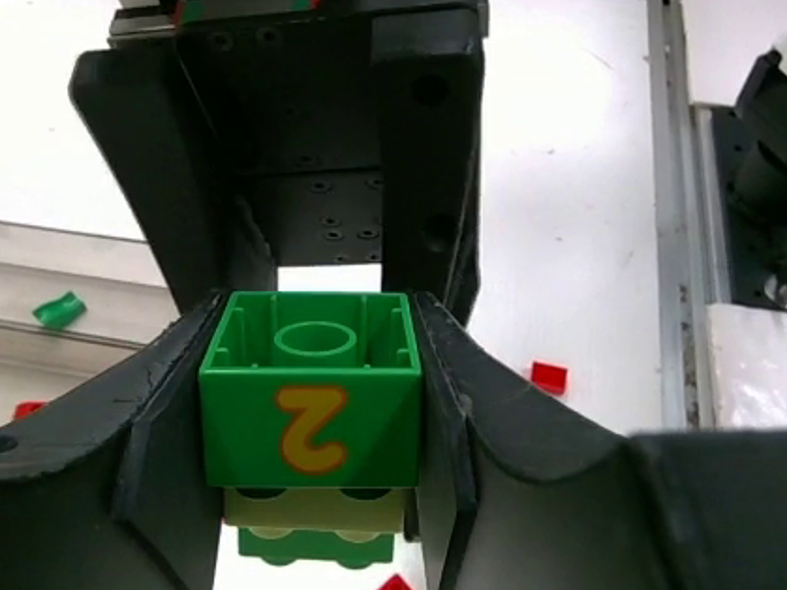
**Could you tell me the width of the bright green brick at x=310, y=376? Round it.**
0.03 m

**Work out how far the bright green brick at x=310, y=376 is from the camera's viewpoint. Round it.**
0.10 m

